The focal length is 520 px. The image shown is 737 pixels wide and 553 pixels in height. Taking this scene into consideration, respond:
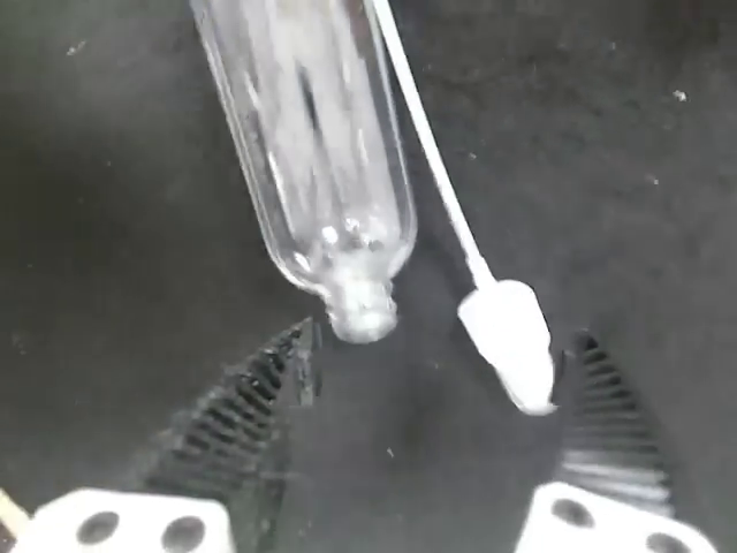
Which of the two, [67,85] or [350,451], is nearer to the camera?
[67,85]

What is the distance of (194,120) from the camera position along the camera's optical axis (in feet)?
0.522

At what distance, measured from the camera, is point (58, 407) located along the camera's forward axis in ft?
0.601

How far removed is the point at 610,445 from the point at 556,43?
0.406 ft

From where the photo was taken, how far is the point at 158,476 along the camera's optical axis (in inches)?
3.31

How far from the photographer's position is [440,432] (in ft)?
0.652

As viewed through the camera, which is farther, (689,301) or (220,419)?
(689,301)

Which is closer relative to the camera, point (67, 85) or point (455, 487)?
point (67, 85)

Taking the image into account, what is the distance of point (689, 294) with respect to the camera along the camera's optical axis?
0.189 metres

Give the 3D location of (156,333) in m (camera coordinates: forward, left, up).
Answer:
(0.178, 0.070, -0.021)

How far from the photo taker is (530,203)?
0.572 ft

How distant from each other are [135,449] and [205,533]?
0.134 meters

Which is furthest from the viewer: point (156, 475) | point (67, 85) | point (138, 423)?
point (138, 423)

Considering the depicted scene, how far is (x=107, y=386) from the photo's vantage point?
18.2 cm

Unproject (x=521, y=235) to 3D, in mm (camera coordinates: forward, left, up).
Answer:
(177, -54, 12)

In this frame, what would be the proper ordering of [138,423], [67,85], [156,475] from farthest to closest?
[138,423], [67,85], [156,475]

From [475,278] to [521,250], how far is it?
19mm

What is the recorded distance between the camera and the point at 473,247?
0.570 ft

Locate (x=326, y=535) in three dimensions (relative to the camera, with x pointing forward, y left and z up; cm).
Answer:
(21.0, 1.4, -10.6)

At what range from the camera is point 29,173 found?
0.160 m

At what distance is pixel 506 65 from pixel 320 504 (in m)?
0.172

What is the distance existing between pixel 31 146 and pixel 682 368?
23.5 centimetres

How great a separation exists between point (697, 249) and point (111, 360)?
0.207 metres
